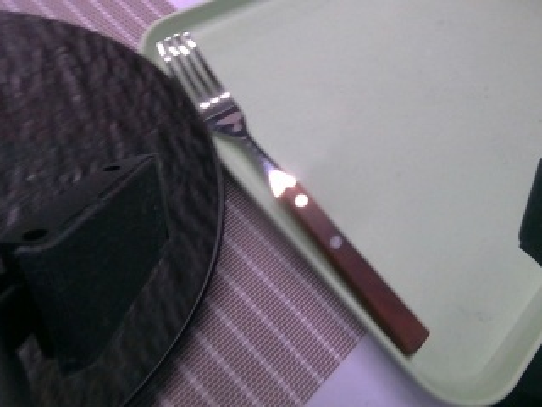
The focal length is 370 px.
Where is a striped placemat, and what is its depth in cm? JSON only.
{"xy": [273, 334], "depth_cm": 16.8}
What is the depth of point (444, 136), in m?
0.237
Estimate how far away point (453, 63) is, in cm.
26.8
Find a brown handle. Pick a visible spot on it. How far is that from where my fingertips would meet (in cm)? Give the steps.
Where the fingertips would meet: at (336, 187), depth ≈ 10.8 cm
Brown handle: at (400, 326), depth ≈ 16.9 cm
Ahead = object depth - fingertip depth = 16.9 - 10.8 = 6.1 cm
Right of the fingertips ≈ 3.2 cm
Down from the fingertips ≈ 6.1 cm
Distance = √(ahead² + right² + down²) = √(6.1² + 3.2² + 6.1²) = 9.2 cm
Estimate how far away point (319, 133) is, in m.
0.217
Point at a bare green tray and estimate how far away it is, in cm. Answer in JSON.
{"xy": [410, 99], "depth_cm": 24.4}
